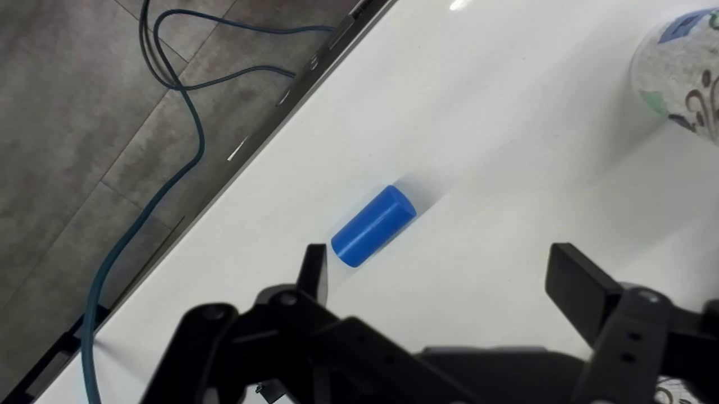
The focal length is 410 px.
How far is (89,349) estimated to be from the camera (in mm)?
359

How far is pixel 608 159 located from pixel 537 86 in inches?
3.12

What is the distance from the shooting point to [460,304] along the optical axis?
35.5 centimetres

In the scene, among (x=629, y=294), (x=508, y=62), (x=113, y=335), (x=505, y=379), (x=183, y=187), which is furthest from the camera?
(x=183, y=187)

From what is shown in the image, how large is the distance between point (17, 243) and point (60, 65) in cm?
55.8

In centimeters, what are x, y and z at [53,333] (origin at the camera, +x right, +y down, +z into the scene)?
(-100.0, 41.8, 133.5)

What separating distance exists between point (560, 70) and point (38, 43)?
1137 millimetres

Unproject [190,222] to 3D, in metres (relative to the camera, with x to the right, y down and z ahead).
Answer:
(-0.135, 0.014, 0.321)

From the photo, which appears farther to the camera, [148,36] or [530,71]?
[148,36]

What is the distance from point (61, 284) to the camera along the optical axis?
124.7 cm

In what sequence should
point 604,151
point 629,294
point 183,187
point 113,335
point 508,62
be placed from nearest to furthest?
1. point 629,294
2. point 508,62
3. point 604,151
4. point 113,335
5. point 183,187

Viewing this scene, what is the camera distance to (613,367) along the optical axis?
0.08 metres

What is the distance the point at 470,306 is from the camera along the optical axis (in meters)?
0.36

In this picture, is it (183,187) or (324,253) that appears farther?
(183,187)

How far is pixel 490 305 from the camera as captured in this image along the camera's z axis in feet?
1.17

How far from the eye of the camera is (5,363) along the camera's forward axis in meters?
1.39

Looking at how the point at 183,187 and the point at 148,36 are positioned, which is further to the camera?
the point at 183,187

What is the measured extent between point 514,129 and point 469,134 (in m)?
0.03

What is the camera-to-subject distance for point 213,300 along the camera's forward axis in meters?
0.35

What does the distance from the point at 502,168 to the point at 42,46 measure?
3.646 ft

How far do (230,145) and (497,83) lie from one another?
0.93 metres

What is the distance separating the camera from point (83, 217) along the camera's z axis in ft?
3.75

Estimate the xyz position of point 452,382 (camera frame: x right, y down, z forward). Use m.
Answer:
(0.017, 0.033, 0.077)
